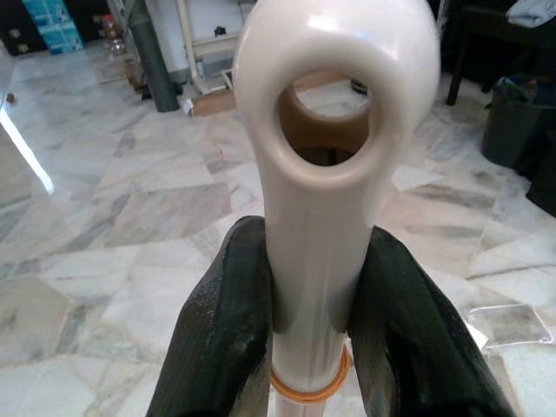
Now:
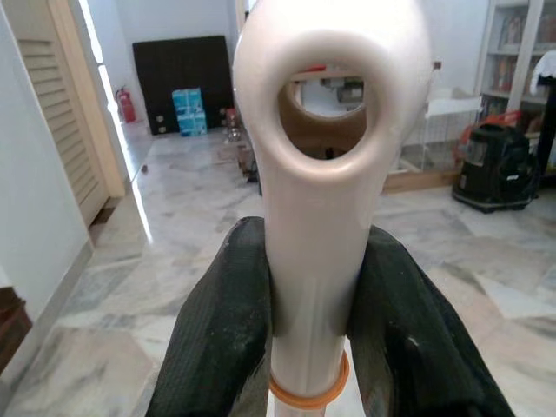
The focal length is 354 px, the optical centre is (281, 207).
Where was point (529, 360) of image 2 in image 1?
[418, 221]
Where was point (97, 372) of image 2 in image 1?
[7, 321]
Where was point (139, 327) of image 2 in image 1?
[45, 268]
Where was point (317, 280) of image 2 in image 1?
moved
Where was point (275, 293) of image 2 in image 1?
on the gripper
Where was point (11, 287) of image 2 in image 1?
out of view
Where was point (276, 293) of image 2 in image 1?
on the gripper
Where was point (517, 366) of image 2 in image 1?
[408, 228]
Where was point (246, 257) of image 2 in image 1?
on the gripper
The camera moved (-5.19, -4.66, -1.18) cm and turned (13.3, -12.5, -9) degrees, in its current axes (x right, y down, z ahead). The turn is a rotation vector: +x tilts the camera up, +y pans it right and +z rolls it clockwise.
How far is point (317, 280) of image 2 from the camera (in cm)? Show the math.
In image 1: it moved, so can't triangulate
Estimated depth ≈ 7.0 cm
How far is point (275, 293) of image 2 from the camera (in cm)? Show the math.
In image 1: it moves with the camera, so can't triangulate
Estimated depth ≈ 7.6 cm
